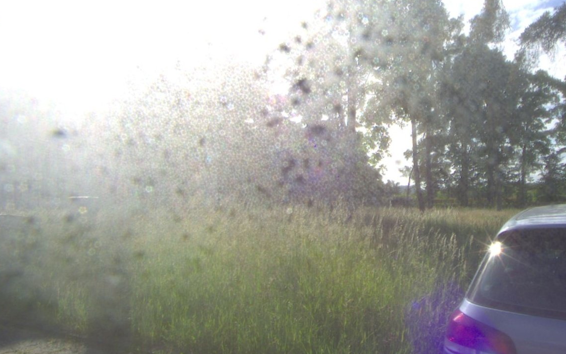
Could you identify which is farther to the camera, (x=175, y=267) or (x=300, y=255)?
(x=175, y=267)

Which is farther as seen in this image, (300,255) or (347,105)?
(347,105)

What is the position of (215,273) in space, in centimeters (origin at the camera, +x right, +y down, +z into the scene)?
(-69, 98, 526)

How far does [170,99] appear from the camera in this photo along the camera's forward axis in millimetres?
29534

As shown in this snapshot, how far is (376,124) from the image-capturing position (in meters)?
21.8

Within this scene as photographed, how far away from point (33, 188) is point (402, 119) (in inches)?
2037

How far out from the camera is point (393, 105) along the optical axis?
19.7 meters

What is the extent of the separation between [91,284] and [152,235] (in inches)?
35.3

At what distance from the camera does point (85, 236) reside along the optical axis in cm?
748

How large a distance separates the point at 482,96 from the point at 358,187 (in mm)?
13340

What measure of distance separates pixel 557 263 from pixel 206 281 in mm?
3708

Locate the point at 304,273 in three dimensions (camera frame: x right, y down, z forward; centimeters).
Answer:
(22, 89, 466)

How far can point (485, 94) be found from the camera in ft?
26.6

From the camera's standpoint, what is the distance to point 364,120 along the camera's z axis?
71.7 feet

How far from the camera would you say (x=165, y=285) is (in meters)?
5.60

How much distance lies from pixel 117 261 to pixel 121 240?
0.80ft

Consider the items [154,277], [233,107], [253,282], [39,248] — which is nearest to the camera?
[253,282]

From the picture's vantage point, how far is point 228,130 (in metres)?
24.8

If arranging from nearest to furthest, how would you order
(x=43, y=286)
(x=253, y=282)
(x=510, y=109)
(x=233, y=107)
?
(x=253, y=282) < (x=43, y=286) < (x=233, y=107) < (x=510, y=109)

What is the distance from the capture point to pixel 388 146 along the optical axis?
21.5 metres

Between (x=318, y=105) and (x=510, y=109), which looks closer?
(x=318, y=105)

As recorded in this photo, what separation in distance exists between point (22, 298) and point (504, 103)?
4817cm

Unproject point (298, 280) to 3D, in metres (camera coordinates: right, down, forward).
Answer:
(0.17, 1.04, 5.10)
